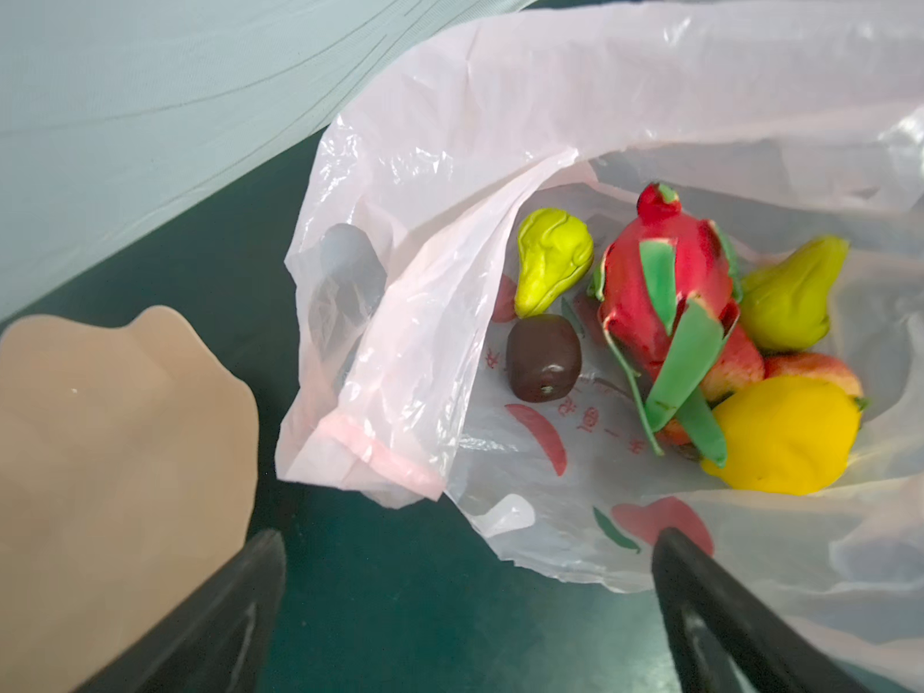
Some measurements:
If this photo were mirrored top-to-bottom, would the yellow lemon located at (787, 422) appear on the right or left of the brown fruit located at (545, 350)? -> right
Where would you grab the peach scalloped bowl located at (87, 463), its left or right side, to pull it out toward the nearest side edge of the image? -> left
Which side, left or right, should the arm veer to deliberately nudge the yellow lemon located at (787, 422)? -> right
